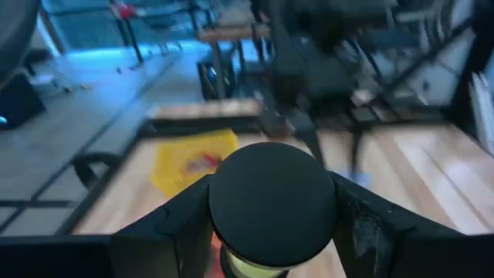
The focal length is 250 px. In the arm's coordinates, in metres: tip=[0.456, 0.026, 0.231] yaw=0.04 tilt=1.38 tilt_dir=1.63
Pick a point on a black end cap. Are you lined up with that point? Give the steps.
Black end cap: pixel (232, 204)
Going straight down, the gripper lands at: (271, 185)
Gap right in the image ~ -0.014 m
Gap up in the image ~ -0.022 m
Image right, in the arm's axes = (cos(yaw), sin(yaw)) = (cos(0.04), sin(0.04)) = (0.999, 0.040)
Image up, in the arm's axes = (-sin(yaw), cos(yaw)) = (-0.040, 0.999)
Move = gap right * image right + gap up * image up = -0.014 * (0.999, 0.040) + (-0.022) * (-0.040, 0.999) = (-0.013, -0.023) m
New position = tip + move = (0.456, 0.026) + (-0.013, -0.023) = (0.443, 0.003) m
Distance to move = sqrt((-0.013)**2 + (-0.023)**2) = 0.026 m
Lined up (within 0.02 m)? 0.026 >= 0.02, so no
